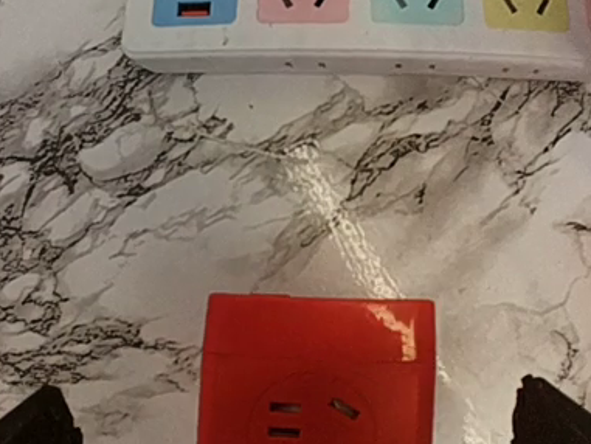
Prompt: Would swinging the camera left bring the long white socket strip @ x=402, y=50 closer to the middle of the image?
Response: No.

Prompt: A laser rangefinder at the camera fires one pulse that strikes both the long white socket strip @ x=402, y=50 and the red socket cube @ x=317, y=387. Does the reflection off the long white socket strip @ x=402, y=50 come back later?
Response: Yes.

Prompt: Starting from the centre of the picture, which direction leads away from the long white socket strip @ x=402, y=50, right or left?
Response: Left.

